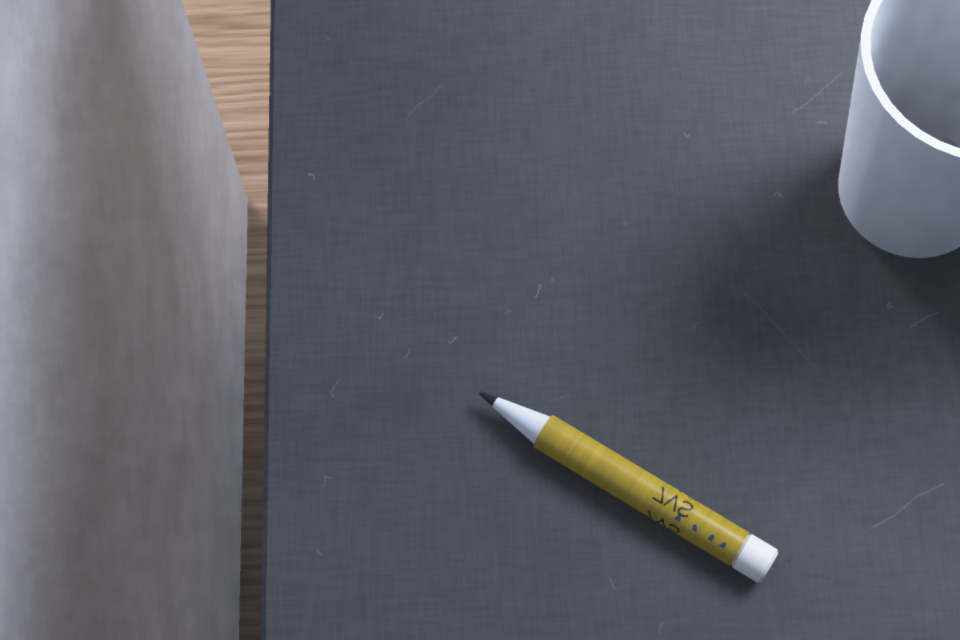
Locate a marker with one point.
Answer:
[640, 489]

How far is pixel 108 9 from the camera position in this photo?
990 mm

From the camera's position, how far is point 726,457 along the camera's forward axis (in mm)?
579

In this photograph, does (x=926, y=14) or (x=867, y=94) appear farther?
(x=926, y=14)

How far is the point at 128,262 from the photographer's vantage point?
102.0cm

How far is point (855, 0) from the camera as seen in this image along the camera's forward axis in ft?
2.136

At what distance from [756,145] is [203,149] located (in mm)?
776

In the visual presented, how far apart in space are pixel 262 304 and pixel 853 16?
958mm

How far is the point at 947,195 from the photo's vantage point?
1.779 feet

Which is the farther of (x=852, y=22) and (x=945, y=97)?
(x=852, y=22)

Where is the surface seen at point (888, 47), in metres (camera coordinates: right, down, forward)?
(0.146, -0.097, 0.570)

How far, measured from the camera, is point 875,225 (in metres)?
0.594

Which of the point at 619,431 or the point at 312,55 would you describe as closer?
the point at 619,431

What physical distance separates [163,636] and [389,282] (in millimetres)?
560

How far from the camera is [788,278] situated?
605 millimetres

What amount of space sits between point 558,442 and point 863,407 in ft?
0.375

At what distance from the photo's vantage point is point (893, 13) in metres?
0.551

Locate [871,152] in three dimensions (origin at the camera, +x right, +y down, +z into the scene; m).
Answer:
(0.135, -0.058, 0.551)
